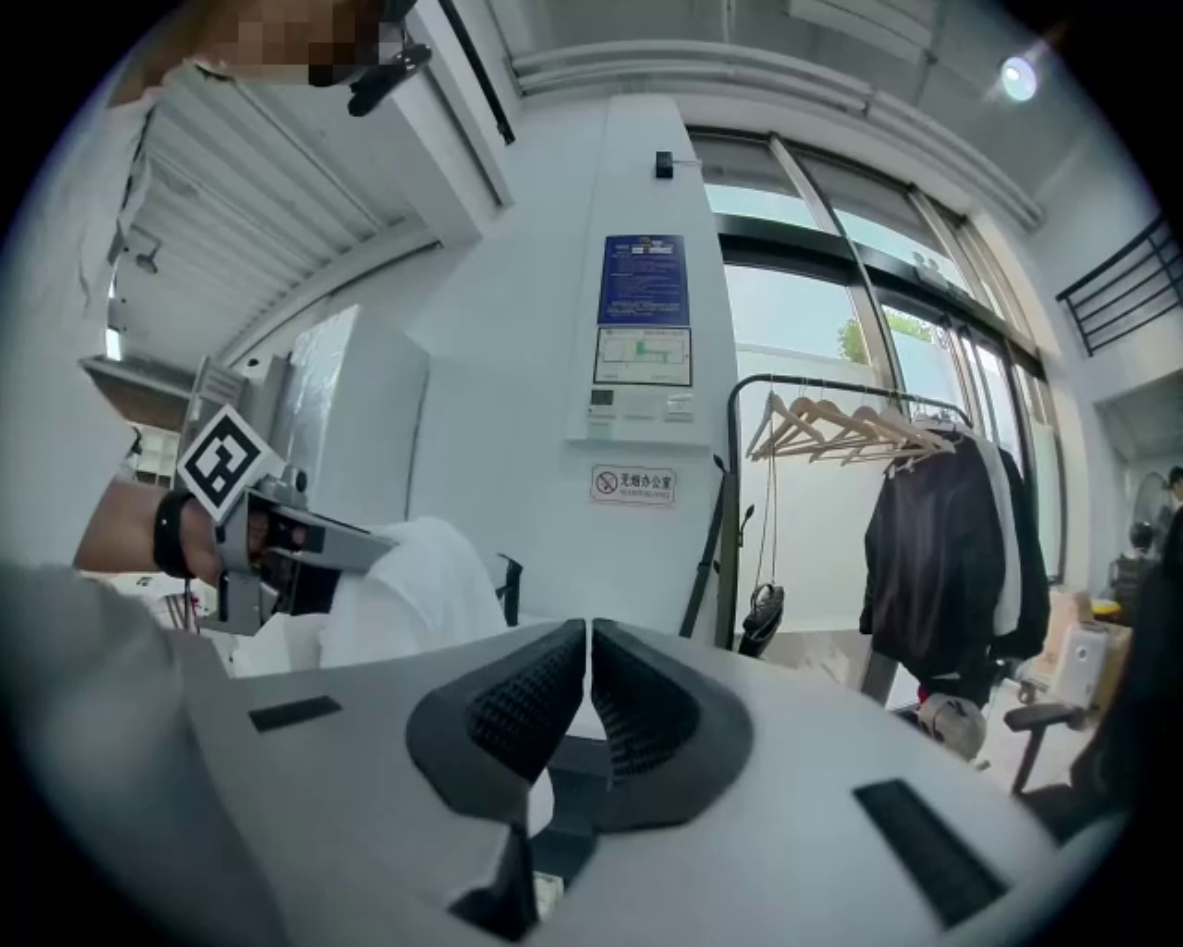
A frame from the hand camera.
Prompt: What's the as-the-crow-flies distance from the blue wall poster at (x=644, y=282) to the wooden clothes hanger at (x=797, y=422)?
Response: 692 mm

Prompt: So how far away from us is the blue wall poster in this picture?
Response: 859 mm

